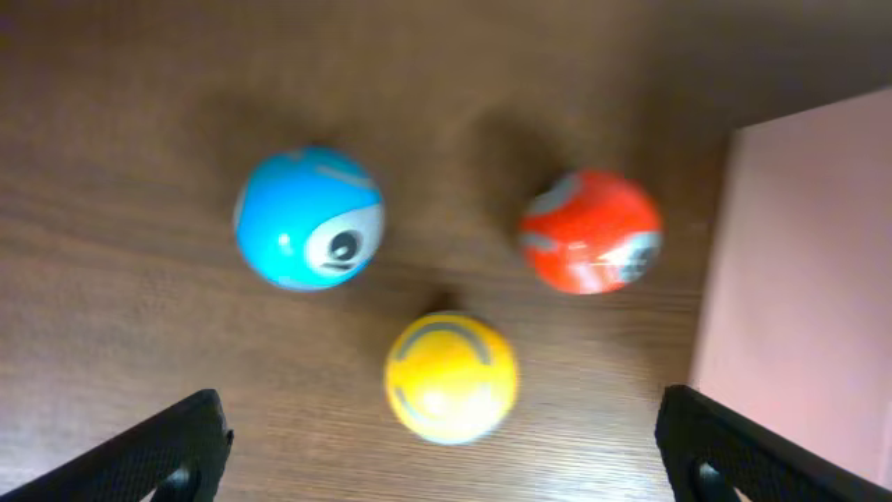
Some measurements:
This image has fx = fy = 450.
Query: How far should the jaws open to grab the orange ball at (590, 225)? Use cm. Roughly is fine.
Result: 6
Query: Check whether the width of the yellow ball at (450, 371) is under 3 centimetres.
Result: No.
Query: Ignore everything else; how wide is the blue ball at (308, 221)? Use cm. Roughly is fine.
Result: 6
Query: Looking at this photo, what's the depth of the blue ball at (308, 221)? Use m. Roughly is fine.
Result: 0.17
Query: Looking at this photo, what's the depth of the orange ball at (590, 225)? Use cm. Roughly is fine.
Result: 19
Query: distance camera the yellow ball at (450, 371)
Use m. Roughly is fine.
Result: 0.19
